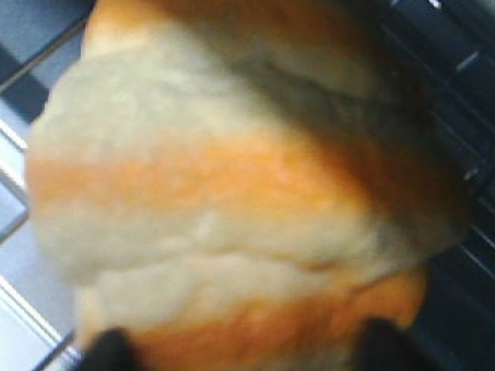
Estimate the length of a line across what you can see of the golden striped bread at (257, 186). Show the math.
Physical size ~ 6.9 cm
Opposite edges: (55, 260), (430, 124)
Size in the image = sqrt((430 - 55)**2 + (260 - 124)**2) = 399 px
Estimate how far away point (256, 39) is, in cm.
12.2
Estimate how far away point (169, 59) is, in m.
0.125
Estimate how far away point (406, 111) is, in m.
0.125
